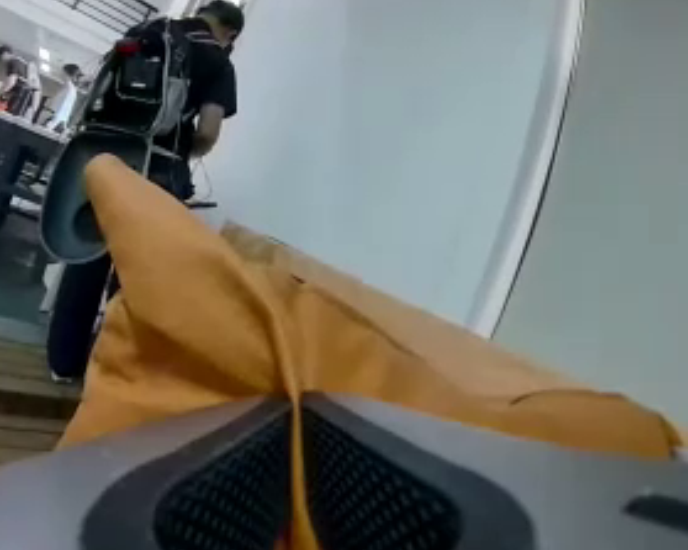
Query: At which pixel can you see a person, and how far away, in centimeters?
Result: column 213, row 75, 111.2 cm
